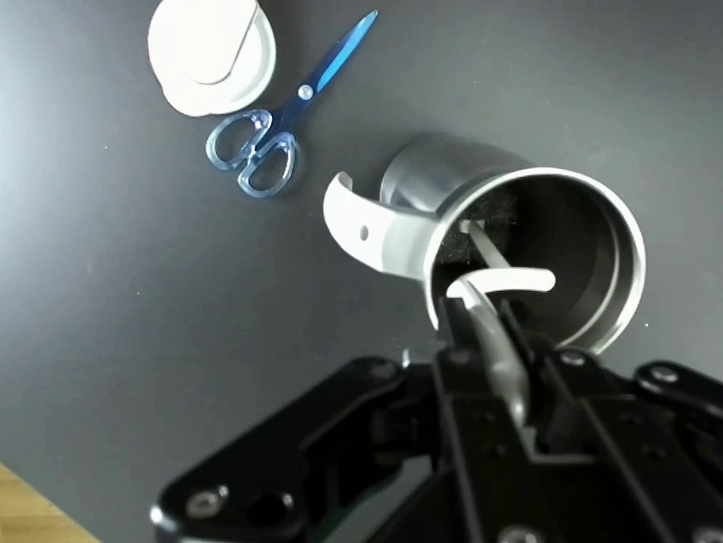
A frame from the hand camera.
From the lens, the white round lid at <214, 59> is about 39.4 centimetres away.
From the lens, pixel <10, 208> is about 43.3 centimetres away.
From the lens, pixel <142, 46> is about 40.8 centimetres away.
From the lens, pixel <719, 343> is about 47.2 centimetres away.
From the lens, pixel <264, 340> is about 46.2 centimetres away.
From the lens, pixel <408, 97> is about 41.9 centimetres away.
